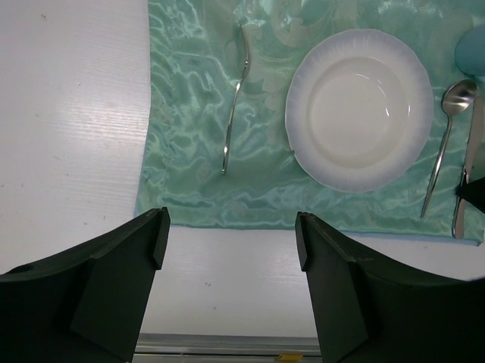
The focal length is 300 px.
Q: What's the distance between the gripper's fingertips and the spoon at [460, 94]? A rough figure will do. Write numbers in words.
A: Forty-four centimetres.
Q: How far is the white plate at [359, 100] laterally from where the fingertips are? A rough figure will do. Write numbers in words.
A: Seventeen centimetres to the right.
Q: What forward advance puts the fingertips level with the white plate? A rough figure will do. Write numbers in words.
A: Twenty-seven centimetres.
